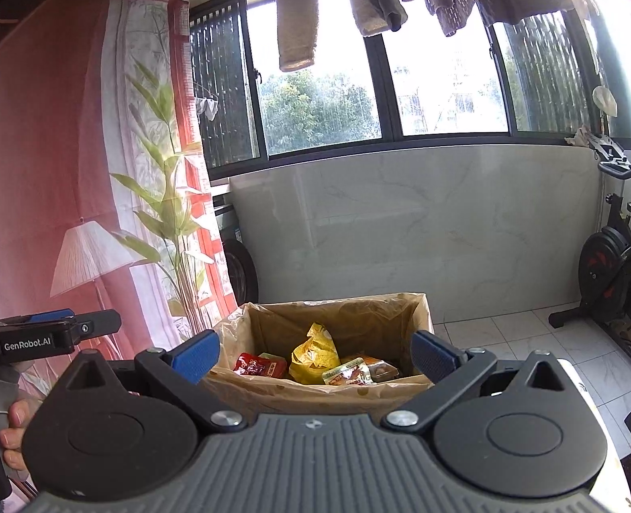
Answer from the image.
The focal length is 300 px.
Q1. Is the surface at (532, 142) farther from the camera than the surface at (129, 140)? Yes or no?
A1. Yes.

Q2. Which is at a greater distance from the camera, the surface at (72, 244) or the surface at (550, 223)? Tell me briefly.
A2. The surface at (550, 223), I'd say.

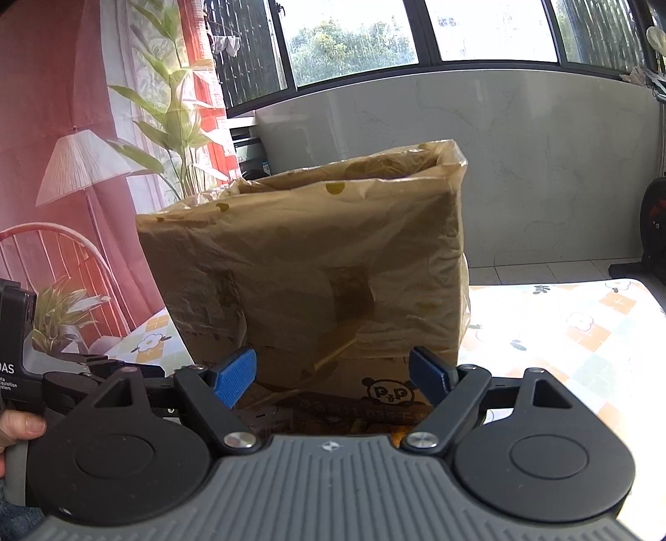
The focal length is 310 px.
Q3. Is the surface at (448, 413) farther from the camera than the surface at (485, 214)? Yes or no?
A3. No.

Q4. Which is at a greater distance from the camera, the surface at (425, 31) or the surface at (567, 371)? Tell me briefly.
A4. The surface at (425, 31), I'd say.

